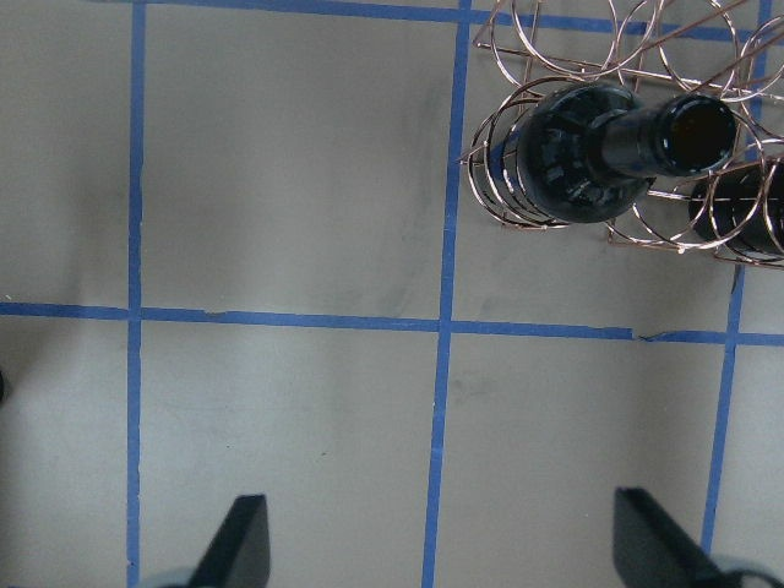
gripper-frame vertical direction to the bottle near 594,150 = Up.
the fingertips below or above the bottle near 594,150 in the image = Below.
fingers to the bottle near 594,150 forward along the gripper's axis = 104 millimeters.
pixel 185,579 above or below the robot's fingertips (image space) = Below.
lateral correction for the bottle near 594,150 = Right.
